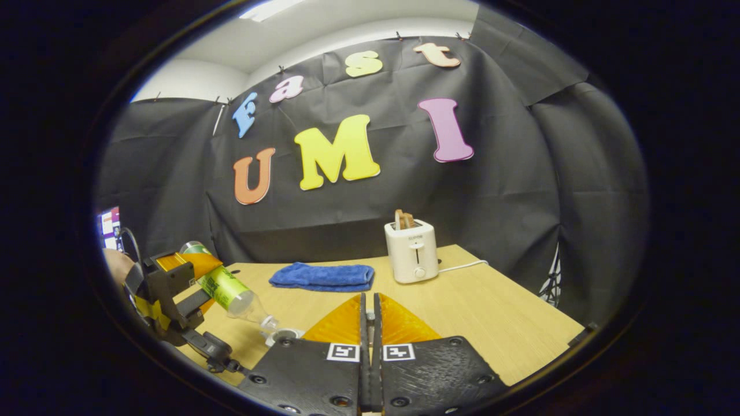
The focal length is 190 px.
Does the white toaster measure narrower than 60 millimetres?
A) Yes B) No
-> B
What camera-frame translation would place the white toaster at (412, 241) exactly where the blue towel at (314, 278) is (left/right, up/down, forward/back)?
A) 267 millimetres right, 138 millimetres down, 56 millimetres forward B) 267 millimetres left, 138 millimetres up, 56 millimetres forward C) 267 millimetres left, 138 millimetres down, 56 millimetres forward D) 267 millimetres right, 138 millimetres up, 56 millimetres forward
-> C
